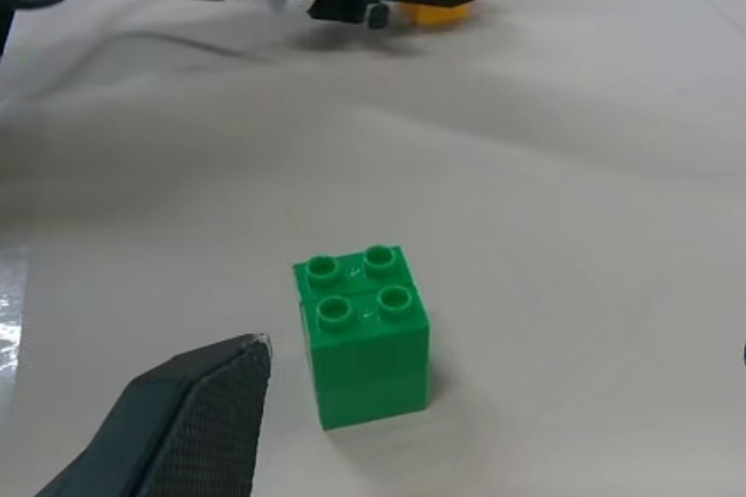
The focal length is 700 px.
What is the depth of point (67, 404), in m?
0.19
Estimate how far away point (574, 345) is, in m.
0.22
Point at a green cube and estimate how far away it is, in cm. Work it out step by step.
Location: (365, 318)
Edges: (353, 255), (383, 416)
Size in the image = sqrt((383 - 353)^2 + (416 - 255)^2) = 164 px
Physical size: about 4.5 cm
Distance = focal length * physical size / size in the image = 700 * 4.5 / 164 = 19.2 cm
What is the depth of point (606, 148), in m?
0.29
